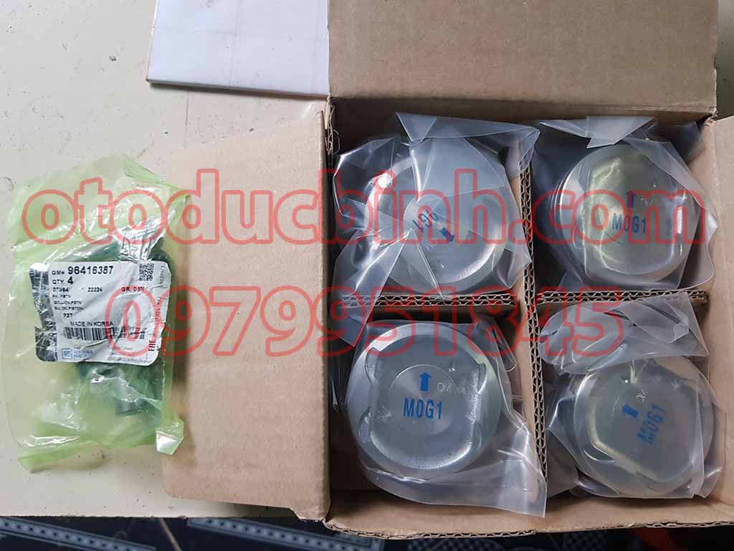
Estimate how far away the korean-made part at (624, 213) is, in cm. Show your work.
Endpoints: (533, 213), (715, 213)
Actual span: about 10.8 cm
Apparent span = 715 - 533 = 182 px
Focal length: about 550 px
Distance = focal length * actual span / apparent span = 550 * 10.8 / 182 = 32.6 cm
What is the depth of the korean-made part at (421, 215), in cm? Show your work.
Endpoints: (537, 129), (338, 336)
Actual span: about 16.4 cm
Apparent span = sqrt((537 - 338)^2 + (336 - 129)^2) = 287 px
Distance = focal length * actual span / apparent span = 550 * 16.4 / 287 = 31.4 cm
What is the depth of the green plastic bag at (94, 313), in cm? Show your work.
Endpoints: (94, 162), (88, 462)
Actual span: about 17.0 cm
Apparent span = sqrt((94 - 88)^2 + (462 - 162)^2) = 300 px
Distance = focal length * actual span / apparent span = 550 * 17.0 / 300 = 31.2 cm
